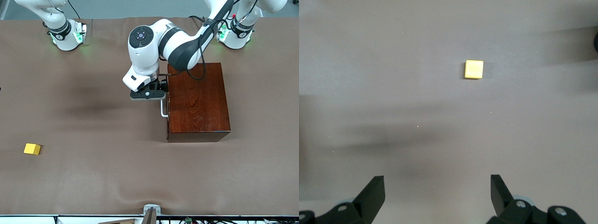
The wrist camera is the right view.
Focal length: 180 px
breadth of the block at x=474, y=69: 0.056 metres.
